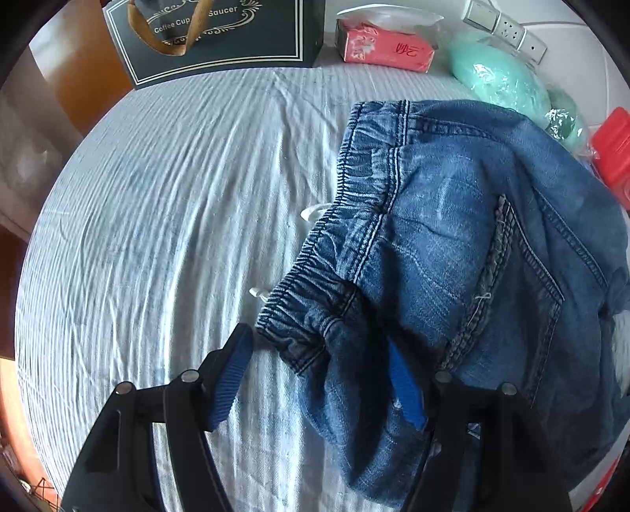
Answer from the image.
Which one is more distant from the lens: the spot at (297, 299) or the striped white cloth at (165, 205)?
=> The striped white cloth at (165, 205) sits farther back.
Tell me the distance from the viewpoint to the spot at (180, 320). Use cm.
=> The spot at (180, 320) sits about 12.4 cm away.
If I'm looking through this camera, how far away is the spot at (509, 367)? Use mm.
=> The depth is 98 mm.
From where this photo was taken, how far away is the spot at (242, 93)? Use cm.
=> 19.5 cm, roughly.
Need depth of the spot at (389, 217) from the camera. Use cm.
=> Roughly 11.9 cm from the viewpoint.
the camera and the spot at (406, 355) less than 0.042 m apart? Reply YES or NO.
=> NO
